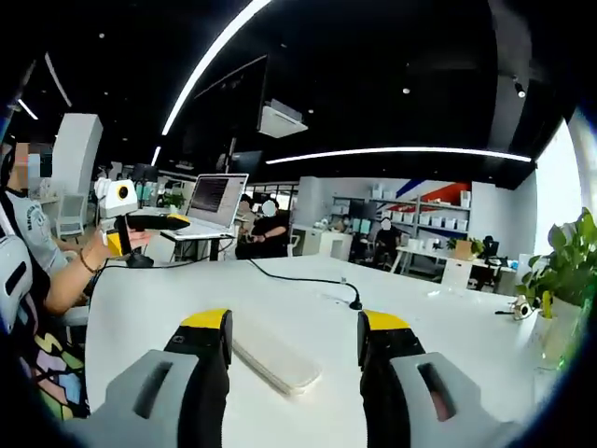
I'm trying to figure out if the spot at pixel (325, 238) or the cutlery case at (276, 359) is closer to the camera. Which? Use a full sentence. Between the spot at pixel (325, 238) and the cutlery case at (276, 359), the one closer to the camera is the cutlery case at (276, 359).
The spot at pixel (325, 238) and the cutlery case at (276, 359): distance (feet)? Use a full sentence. The segment joining the spot at pixel (325, 238) and the cutlery case at (276, 359) has a length of 11.4 ft.
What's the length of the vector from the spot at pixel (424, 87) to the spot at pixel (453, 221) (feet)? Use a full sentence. The Euclidean distance from the spot at pixel (424, 87) to the spot at pixel (453, 221) measures 10.5 ft.
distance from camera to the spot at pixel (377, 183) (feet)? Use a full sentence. In camera coordinates, the spot at pixel (377, 183) has a depth of 16.9 ft.
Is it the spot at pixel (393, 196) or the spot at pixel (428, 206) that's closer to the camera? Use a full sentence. Comparing the spot at pixel (393, 196) with the spot at pixel (428, 206), the nearer to the camera is the spot at pixel (428, 206).
